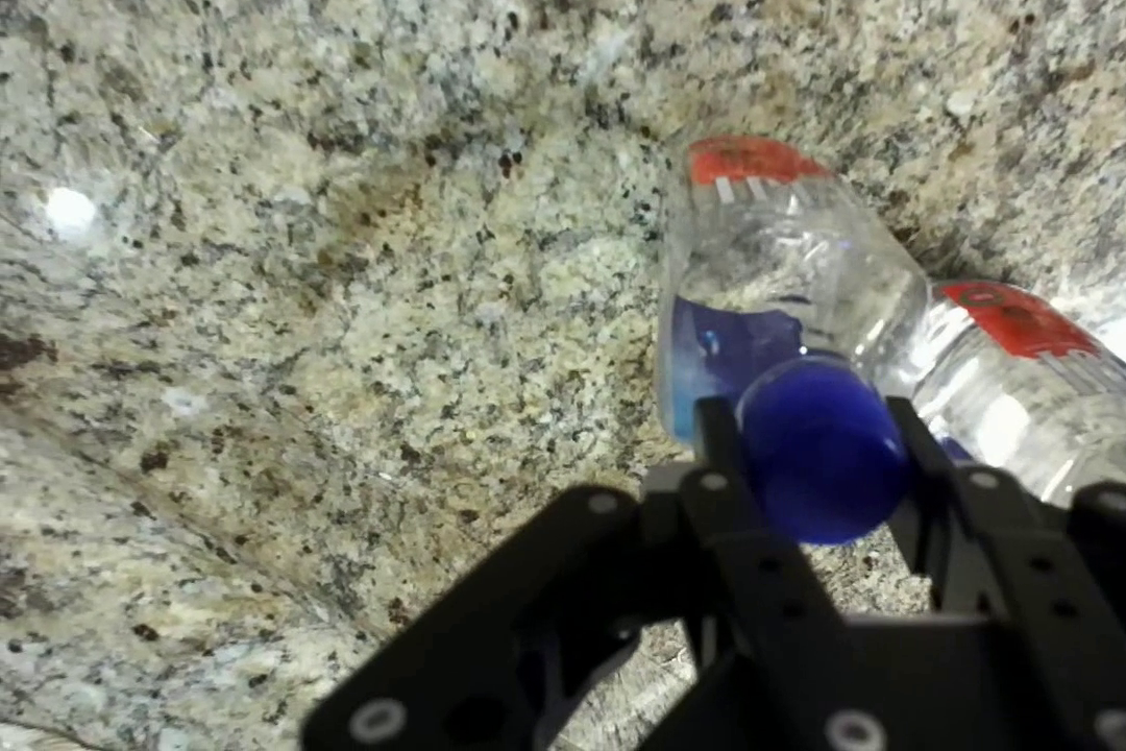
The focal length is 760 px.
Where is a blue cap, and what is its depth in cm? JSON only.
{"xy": [821, 436], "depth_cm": 14.0}
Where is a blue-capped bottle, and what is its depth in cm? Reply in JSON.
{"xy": [779, 220], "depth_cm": 20.3}
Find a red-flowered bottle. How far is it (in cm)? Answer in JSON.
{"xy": [1038, 408], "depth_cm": 22.8}
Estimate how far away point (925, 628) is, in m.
0.095
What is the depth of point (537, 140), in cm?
28.2
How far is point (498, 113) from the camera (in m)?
0.277
